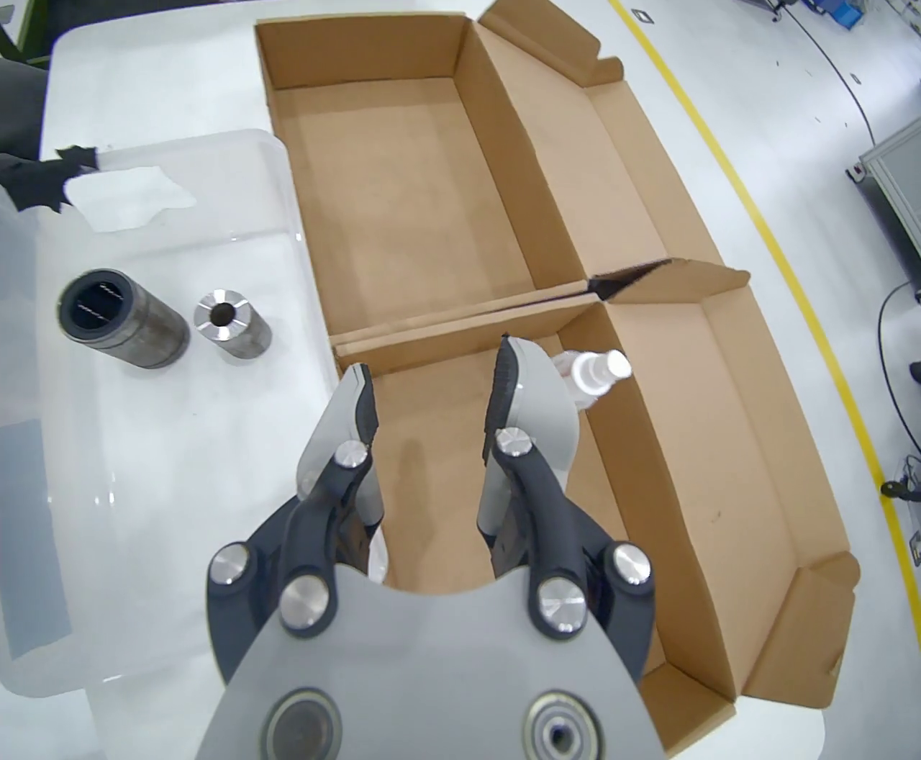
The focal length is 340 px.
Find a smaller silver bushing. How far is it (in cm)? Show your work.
Pixel: (232, 324)
Edges: (203, 296), (261, 354)
Size in the image = sqrt((261 - 203)**2 + (354 - 296)**2) = 82 px
Real size ~ 5.8 cm
Distance = focal length * real size / size in the image = 340 * 5.8 / 82 = 24.0 cm
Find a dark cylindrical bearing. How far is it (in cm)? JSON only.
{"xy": [122, 321], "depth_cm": 20.5}
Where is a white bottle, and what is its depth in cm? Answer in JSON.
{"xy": [594, 371], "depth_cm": 19.1}
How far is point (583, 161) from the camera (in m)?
0.350
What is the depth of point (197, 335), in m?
0.279
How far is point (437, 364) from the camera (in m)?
0.307
